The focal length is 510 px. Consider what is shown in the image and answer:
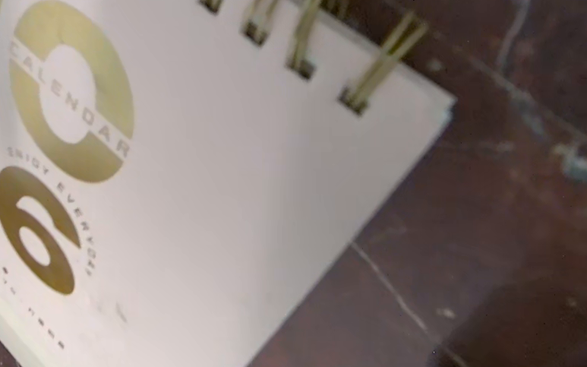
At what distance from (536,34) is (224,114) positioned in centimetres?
5.0

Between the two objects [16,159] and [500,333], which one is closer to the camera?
[500,333]

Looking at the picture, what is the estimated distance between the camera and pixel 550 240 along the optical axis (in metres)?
0.09

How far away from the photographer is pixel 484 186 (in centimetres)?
8.7

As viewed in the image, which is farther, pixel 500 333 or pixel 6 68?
pixel 6 68

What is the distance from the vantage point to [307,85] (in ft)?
0.28

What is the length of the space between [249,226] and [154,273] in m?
0.04

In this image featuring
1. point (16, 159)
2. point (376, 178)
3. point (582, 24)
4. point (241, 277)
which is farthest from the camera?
point (16, 159)

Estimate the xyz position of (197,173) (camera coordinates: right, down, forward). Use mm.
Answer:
(-21, -2, 106)

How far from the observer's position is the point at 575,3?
0.229ft

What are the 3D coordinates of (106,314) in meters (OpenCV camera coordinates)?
(-0.058, 0.037, 0.155)

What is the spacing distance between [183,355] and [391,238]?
0.239 feet

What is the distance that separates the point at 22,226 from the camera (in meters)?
0.16

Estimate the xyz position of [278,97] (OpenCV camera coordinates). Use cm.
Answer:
(-0.3, -1.4, 9.0)

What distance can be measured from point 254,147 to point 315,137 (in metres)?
0.01

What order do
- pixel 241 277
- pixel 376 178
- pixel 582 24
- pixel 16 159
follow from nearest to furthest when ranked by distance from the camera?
pixel 582 24 → pixel 376 178 → pixel 241 277 → pixel 16 159

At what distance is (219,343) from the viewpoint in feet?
0.43

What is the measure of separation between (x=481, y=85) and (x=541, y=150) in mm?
11

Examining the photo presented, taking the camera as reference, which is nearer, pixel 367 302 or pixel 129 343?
pixel 367 302

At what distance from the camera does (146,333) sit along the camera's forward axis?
0.15 meters

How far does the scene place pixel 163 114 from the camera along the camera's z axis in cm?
10.3

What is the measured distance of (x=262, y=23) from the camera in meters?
0.08
